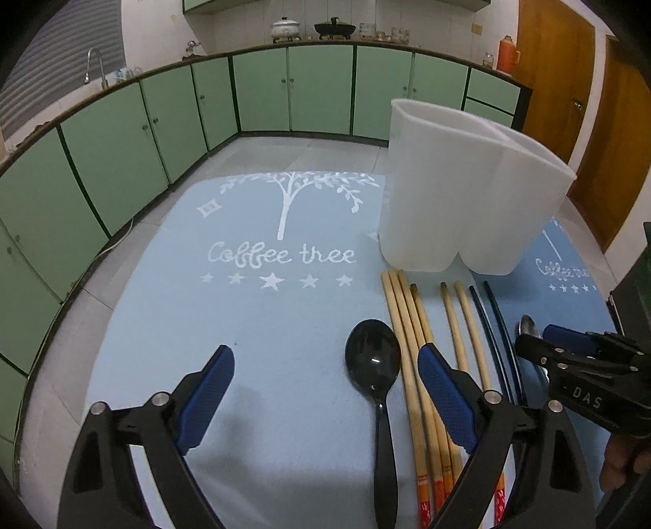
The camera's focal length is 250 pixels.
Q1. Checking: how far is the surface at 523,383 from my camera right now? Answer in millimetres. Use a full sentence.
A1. The camera is separated from the surface at 523,383 by 130 millimetres.

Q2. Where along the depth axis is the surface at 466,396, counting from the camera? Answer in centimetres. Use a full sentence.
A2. Relative to the camera, the surface at 466,396 sits at a depth of 6.7 centimetres.

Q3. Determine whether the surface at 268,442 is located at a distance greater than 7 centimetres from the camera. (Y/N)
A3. Y.

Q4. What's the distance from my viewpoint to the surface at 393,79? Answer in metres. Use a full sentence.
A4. The camera sees the surface at 393,79 at a depth of 1.240 metres.

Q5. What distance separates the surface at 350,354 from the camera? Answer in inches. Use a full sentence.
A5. The range from the camera to the surface at 350,354 is 5.8 inches.

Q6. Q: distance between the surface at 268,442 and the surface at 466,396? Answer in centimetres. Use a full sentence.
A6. Between the surface at 268,442 and the surface at 466,396, the distance is 11.1 centimetres.

